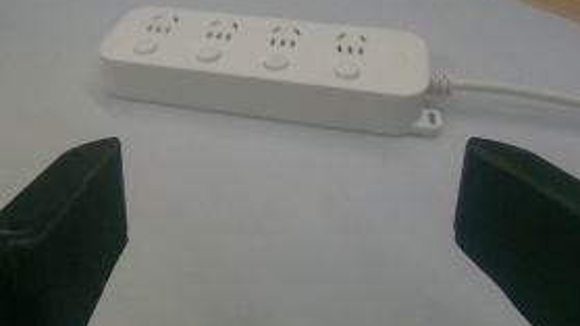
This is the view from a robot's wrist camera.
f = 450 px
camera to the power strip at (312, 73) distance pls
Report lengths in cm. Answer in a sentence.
The distance from the camera to the power strip at (312, 73) is 26.2 cm.
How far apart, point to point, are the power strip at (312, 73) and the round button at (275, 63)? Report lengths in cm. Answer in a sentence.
Taking depth into account, the power strip at (312, 73) and the round button at (275, 63) are 2.3 cm apart.
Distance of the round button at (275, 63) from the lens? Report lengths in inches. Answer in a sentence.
The camera sees the round button at (275, 63) at a depth of 10.5 in.
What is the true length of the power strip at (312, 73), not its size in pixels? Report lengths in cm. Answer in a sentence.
Measured end to end, the power strip at (312, 73) is approximately 19.6 cm.
